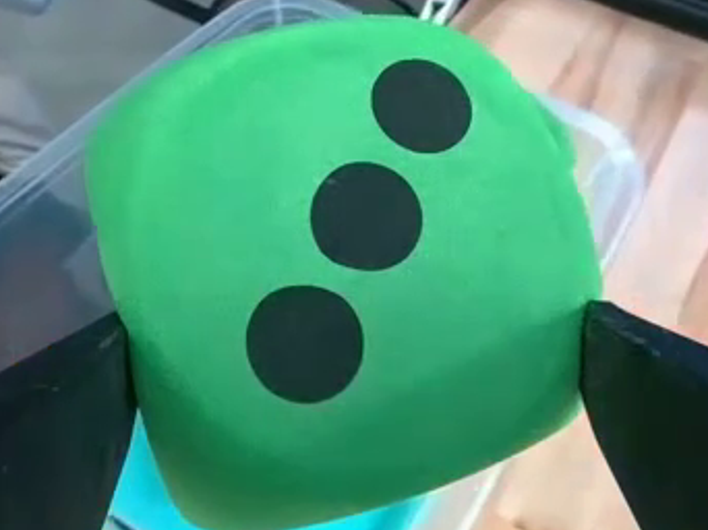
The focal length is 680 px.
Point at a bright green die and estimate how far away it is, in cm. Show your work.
Location: (344, 295)
Edges: (294, 28), (411, 498)
Size in pixels = sqrt((411 - 294)**2 + (498 - 28)**2) = 484 px
Real size ~ 7.6 cm
Depth = focal length * real size / size in pixels = 680 * 7.6 / 484 = 10.7 cm
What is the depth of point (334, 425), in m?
0.099
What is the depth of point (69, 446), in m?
0.079
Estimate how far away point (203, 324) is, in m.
0.099
